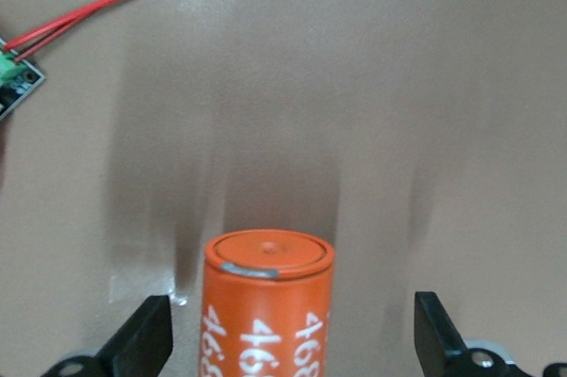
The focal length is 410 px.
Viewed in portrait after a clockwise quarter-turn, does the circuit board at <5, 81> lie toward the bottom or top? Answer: Top.
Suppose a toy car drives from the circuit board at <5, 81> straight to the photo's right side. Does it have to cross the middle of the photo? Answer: Yes.
